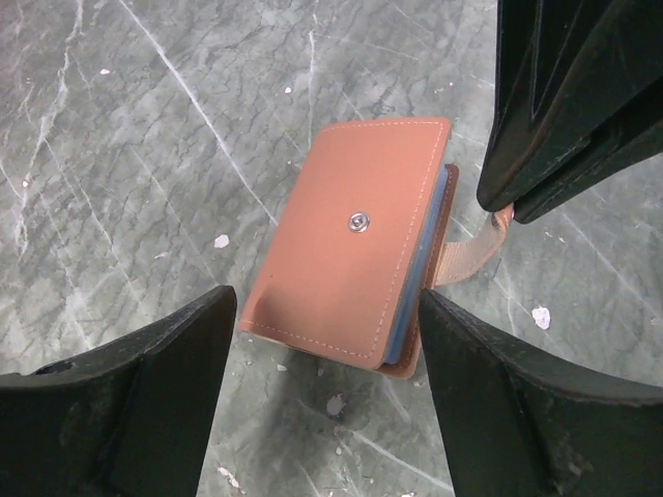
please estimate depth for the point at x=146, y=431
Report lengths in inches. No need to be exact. about 3 inches
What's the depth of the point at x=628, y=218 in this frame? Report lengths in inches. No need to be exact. about 8 inches
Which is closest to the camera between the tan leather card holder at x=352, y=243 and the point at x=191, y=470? the point at x=191, y=470
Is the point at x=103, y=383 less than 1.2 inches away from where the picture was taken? no
